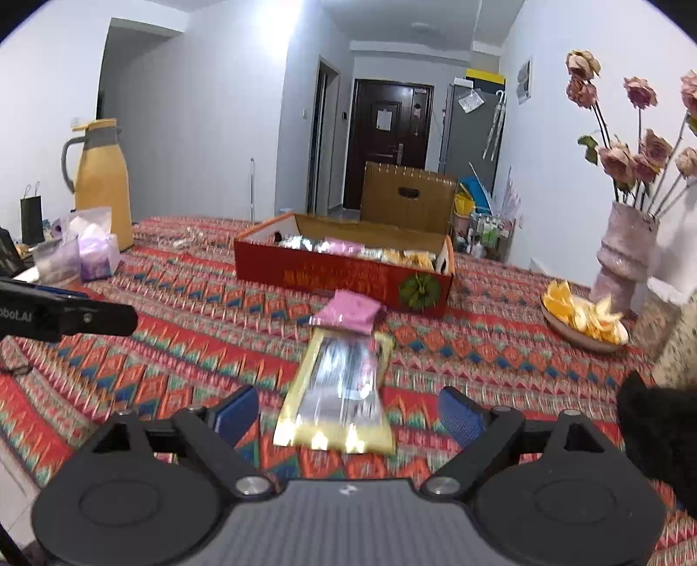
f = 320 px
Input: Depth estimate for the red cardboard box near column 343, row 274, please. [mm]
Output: 443 mm
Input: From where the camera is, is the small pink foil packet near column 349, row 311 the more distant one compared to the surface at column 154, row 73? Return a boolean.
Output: false
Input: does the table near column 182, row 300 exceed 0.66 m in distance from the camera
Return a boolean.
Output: false
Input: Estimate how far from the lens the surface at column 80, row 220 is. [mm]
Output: 443 mm
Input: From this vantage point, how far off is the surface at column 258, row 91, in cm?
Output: 236.2 cm
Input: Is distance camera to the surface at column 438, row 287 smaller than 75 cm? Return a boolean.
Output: true
